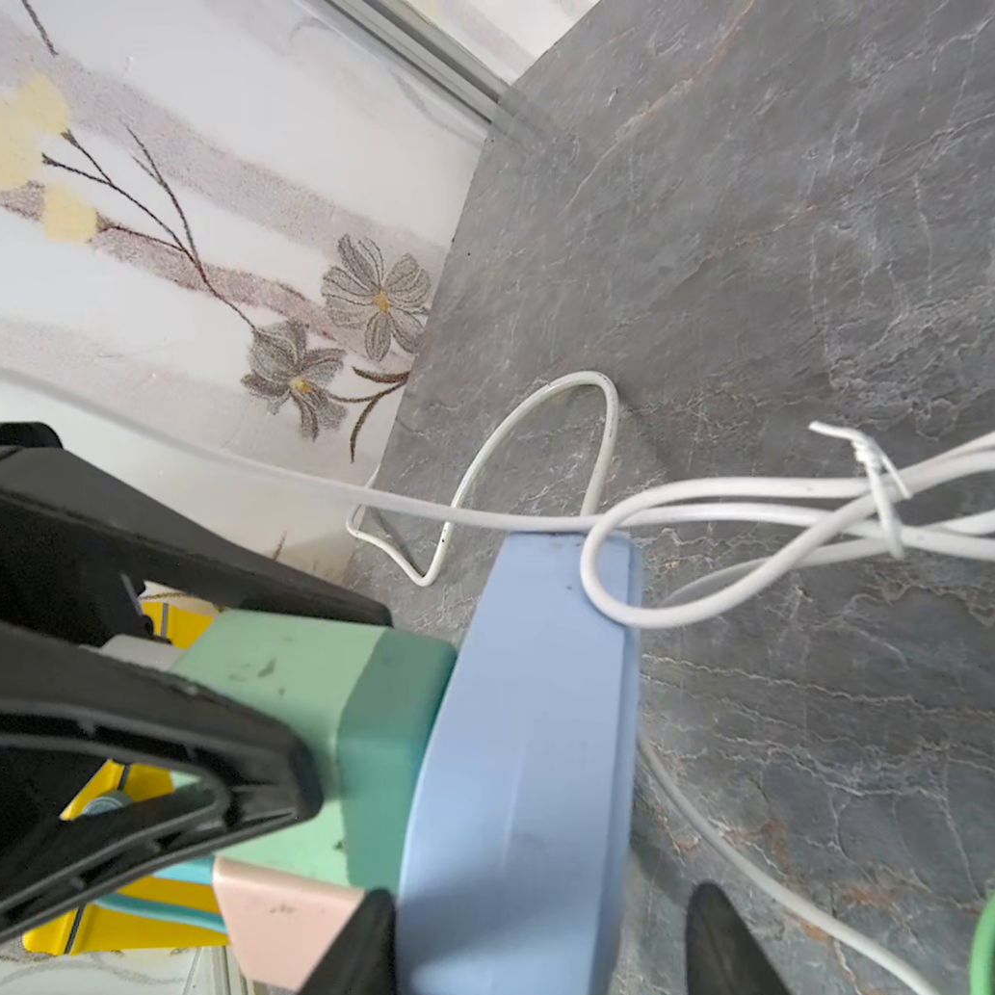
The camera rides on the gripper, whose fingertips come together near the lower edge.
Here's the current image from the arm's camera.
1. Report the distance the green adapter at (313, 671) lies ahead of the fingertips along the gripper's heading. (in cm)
2.0cm.
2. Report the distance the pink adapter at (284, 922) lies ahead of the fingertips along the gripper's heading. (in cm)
1.0cm.
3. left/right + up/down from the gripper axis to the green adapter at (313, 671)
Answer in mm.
34mm left and 29mm up.
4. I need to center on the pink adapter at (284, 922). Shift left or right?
Left.
